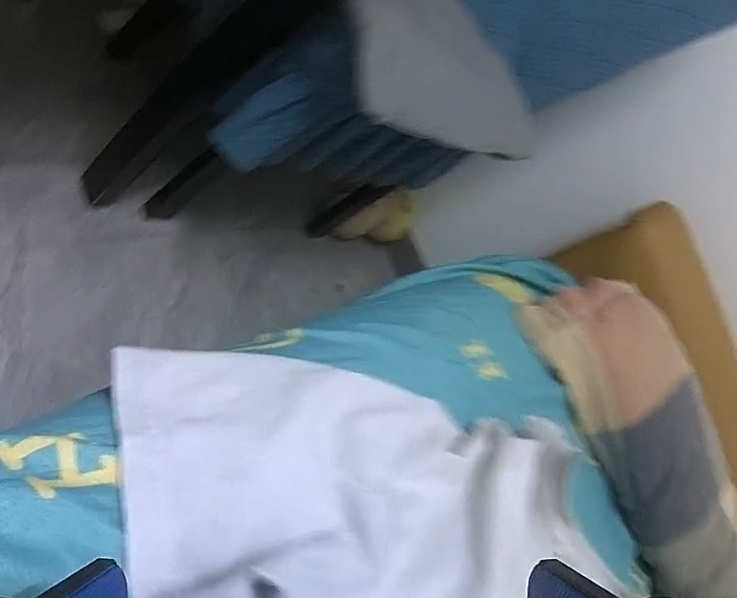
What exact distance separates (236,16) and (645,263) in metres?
0.658

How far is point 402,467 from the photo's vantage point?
0.361m

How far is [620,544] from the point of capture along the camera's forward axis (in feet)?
2.035

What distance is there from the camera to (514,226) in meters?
1.163

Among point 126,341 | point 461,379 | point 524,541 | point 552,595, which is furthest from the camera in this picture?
point 126,341

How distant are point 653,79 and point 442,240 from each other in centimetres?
51.9

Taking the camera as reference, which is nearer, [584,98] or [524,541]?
[524,541]

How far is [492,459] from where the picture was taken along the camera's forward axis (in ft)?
1.381

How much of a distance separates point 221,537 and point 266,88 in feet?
1.839

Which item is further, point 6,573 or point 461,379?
point 461,379

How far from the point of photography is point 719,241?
0.979 meters

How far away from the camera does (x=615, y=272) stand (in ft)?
3.012

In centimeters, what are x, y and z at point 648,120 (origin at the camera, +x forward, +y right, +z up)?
(102.0, 49.2, 33.3)

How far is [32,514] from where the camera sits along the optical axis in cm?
21.4

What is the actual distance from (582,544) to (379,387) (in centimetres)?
25.5

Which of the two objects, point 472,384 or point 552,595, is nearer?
point 552,595

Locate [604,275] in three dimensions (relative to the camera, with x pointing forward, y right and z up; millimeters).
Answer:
(926, 360, 45)

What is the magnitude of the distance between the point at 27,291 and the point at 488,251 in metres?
0.822

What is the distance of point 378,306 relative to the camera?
1.765ft

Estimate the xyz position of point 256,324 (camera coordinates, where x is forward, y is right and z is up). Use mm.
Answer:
(944, -168, -37)

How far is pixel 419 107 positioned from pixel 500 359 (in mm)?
291

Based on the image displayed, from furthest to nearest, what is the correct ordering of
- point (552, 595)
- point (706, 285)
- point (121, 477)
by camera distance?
1. point (706, 285)
2. point (121, 477)
3. point (552, 595)

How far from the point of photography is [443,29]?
73.7 centimetres
